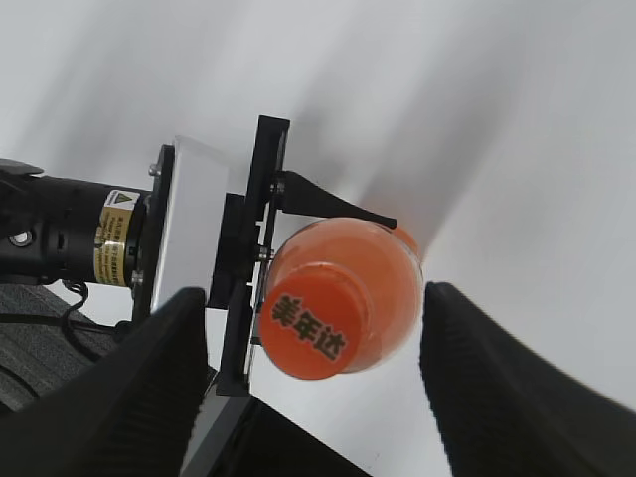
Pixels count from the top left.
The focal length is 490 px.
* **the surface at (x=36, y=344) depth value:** 126.5cm
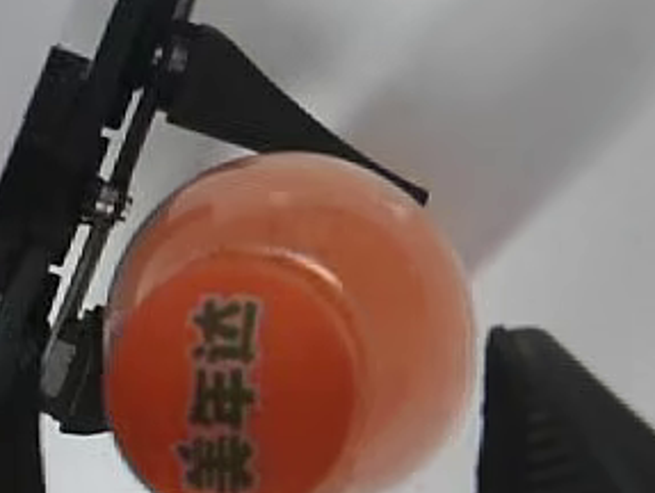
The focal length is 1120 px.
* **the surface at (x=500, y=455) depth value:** 11.2cm
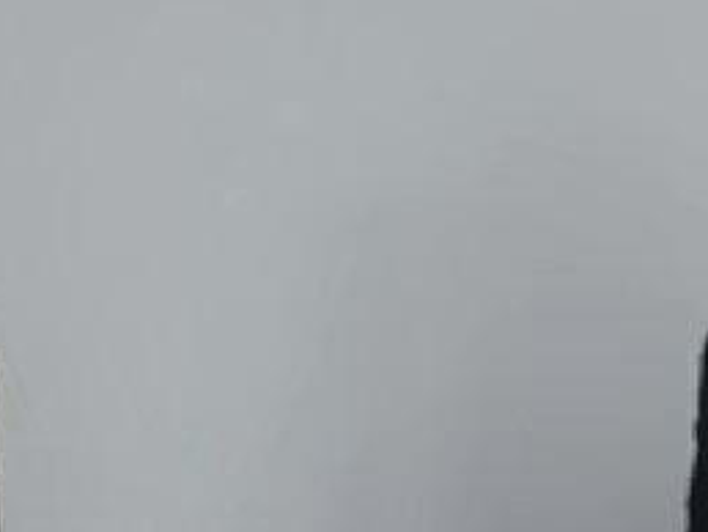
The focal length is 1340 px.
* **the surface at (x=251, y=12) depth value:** 48.6cm
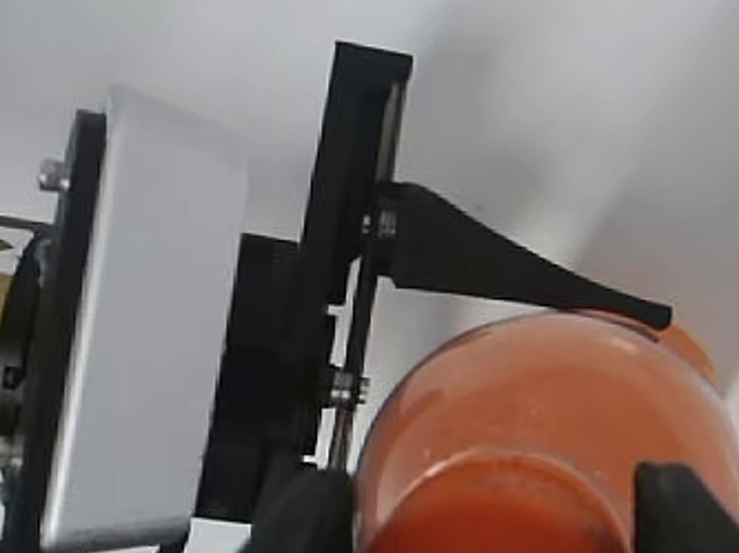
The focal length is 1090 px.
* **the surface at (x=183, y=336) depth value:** 17.5cm
